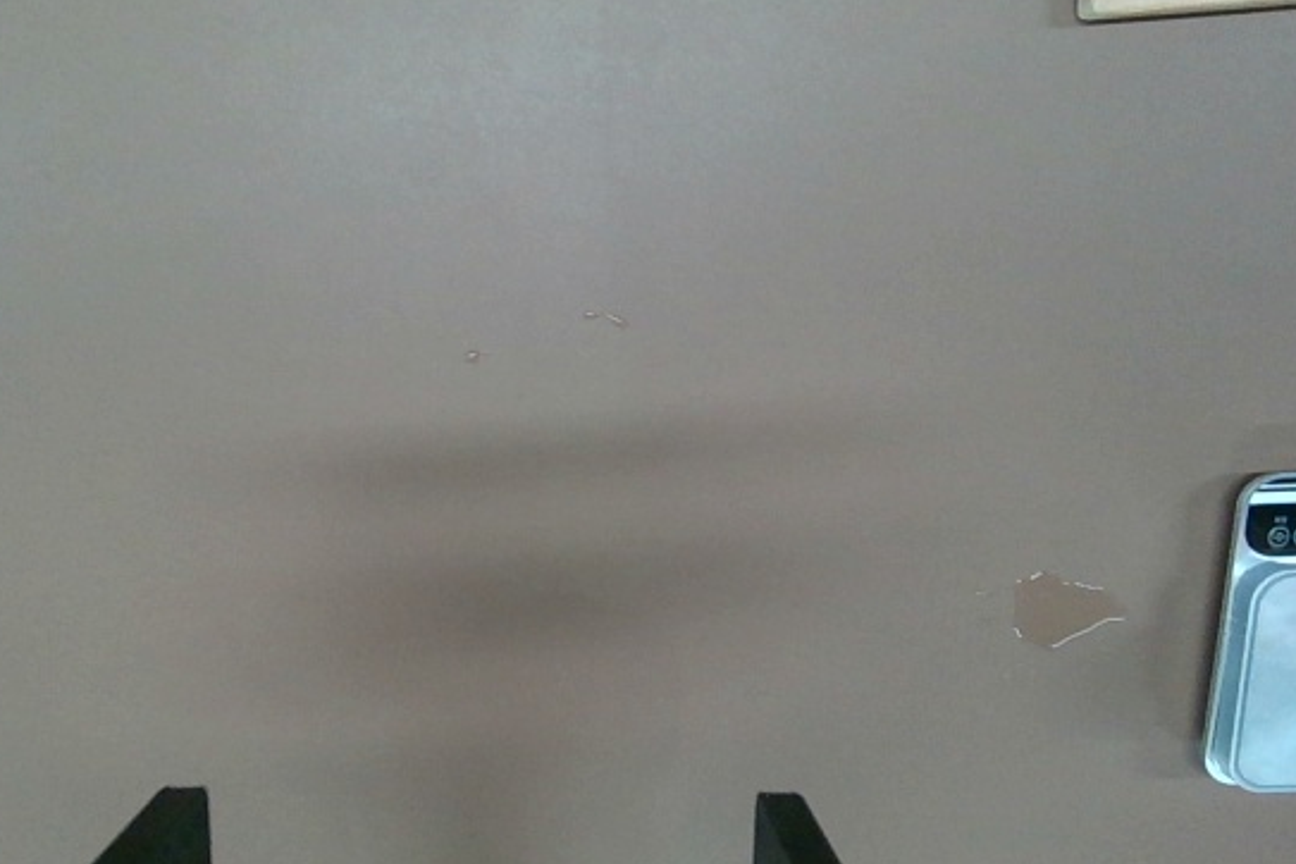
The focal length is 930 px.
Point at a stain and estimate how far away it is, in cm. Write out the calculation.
Position in the image: (1058, 609)
Opposite edges: (1015, 611), (1125, 611)
Apparent span = 1125 - 1015 = 110 px
Physical span ≈ 6.8 cm
Depth = focal length * physical span / apparent span = 930 * 6.8 / 110 = 57.5 cm
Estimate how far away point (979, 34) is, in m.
0.491
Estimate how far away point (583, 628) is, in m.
0.584
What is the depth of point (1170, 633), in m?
0.575
